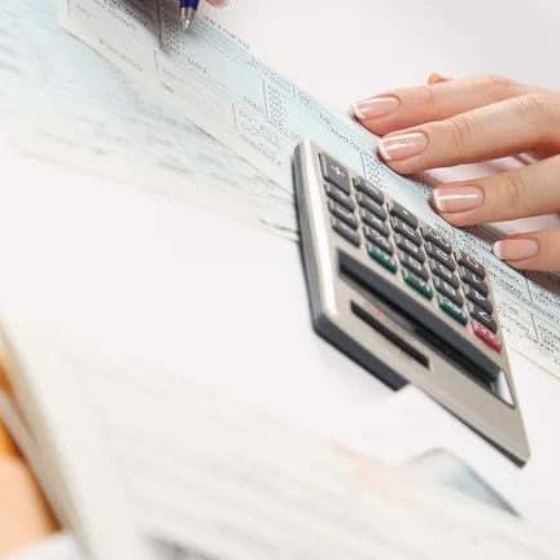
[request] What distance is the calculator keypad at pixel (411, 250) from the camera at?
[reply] 405 millimetres
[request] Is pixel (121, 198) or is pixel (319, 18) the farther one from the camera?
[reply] pixel (319, 18)
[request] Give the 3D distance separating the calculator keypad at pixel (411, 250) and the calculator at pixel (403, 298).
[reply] 23 millimetres
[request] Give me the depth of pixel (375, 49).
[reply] 510 millimetres
